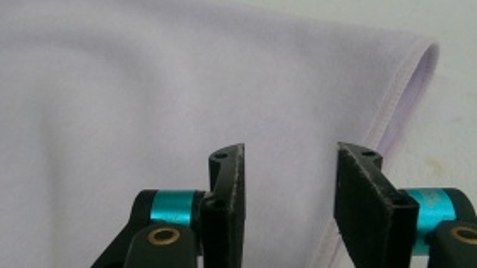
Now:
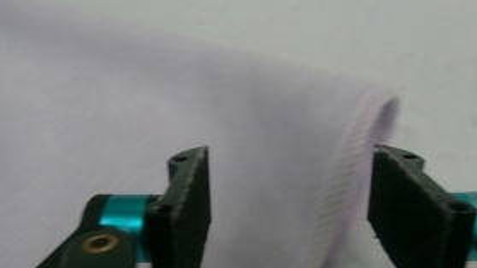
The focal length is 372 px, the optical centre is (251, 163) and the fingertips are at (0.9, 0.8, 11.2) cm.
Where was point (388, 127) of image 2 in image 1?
[430, 71]
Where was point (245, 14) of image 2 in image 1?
[317, 3]
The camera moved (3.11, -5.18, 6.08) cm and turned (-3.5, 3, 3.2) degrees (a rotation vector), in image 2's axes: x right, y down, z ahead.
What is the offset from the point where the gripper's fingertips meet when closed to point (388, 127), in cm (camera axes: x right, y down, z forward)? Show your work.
In image 1: (430, 71)
Lens distortion: small
Corrected for the turn = (430, 71) rotated by (3.5, -3, -3.2) degrees = (404, 40)
Disparity in y = 40 - 127 = -87 px
Pixels from centre = 40 - 163 = -123 px
Depth = (focal length * move down - pixels from centre * move ahead) / disparity = (372 * (-5.18) - (-123) * 6.08) / (-87) = (-1926.96 - (-747.84)) / (-87) = -1179.12 / (-87) = 13.6 cm
Right of the camera = (x - centre x) * depth / focal length = (388 - 251) * 13.6 / 372 = 5.0 cm
Down from the camera = (y - centre y) * depth / focal length = (127 - 163) * 13.6 / 372 = -1.3 cm
Offset = (right, down, depth) - fingertips = (5.0, -1.3, 13.6) - (0.9, 0.8, 11.2) = (4.1, -2.1, 2.4) cm
Between the fingers? no
